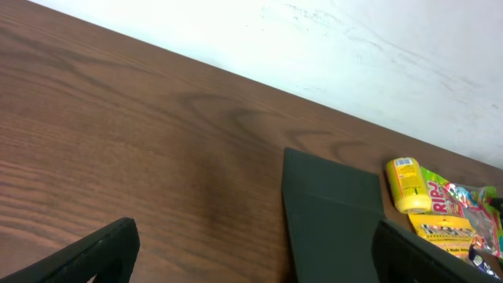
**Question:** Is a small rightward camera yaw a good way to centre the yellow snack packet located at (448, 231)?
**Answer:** yes

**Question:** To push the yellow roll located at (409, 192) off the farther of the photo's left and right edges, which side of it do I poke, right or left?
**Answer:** right

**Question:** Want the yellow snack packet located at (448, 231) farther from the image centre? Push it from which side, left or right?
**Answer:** left

